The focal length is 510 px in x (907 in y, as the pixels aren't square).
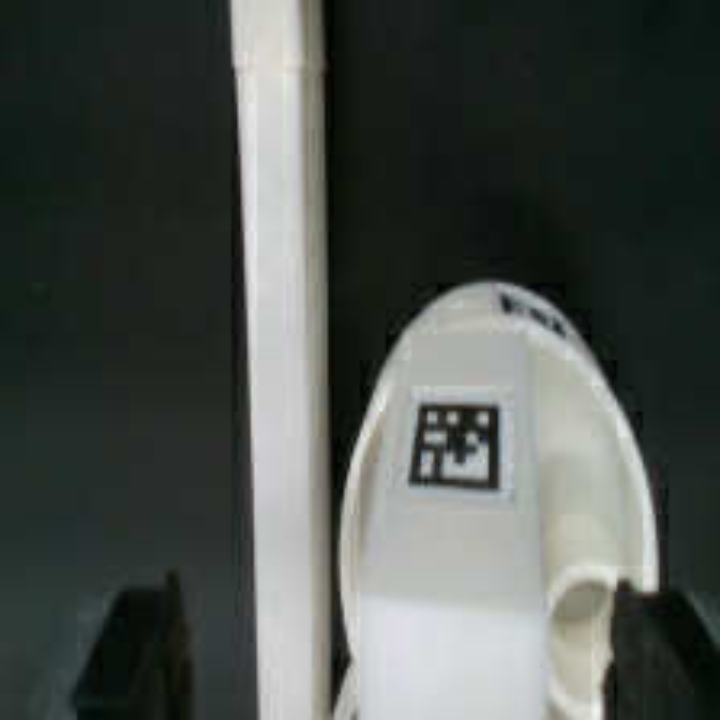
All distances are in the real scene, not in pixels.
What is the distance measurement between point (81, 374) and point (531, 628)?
194mm

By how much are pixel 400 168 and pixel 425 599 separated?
10.5 centimetres

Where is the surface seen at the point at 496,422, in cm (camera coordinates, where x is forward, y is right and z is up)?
(12.3, 3.2, -0.9)

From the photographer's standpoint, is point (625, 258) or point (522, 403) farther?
point (625, 258)

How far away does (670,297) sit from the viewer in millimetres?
172

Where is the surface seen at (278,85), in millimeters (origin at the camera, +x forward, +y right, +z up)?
(153, -26, 46)

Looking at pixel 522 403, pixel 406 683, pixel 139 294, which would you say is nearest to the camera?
pixel 406 683

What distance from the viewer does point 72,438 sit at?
0.721 ft

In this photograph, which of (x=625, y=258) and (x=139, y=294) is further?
(x=139, y=294)

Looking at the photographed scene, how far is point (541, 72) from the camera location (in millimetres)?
168

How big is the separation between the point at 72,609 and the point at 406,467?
0.625ft

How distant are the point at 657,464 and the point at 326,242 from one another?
0.126 metres

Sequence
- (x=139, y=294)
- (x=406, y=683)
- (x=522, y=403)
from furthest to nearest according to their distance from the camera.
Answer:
1. (x=139, y=294)
2. (x=522, y=403)
3. (x=406, y=683)

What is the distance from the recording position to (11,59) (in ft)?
0.652

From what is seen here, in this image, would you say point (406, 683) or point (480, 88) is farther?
point (480, 88)

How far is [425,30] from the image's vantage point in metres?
0.172

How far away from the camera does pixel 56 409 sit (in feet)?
0.719

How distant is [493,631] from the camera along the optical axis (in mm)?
95

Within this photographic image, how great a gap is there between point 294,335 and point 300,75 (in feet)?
0.149

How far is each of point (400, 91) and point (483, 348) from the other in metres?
0.066

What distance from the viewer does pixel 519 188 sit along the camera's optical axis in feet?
0.574

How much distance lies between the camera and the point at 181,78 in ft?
0.619

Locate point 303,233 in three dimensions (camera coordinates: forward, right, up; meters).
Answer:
(0.160, -0.019, 0.022)
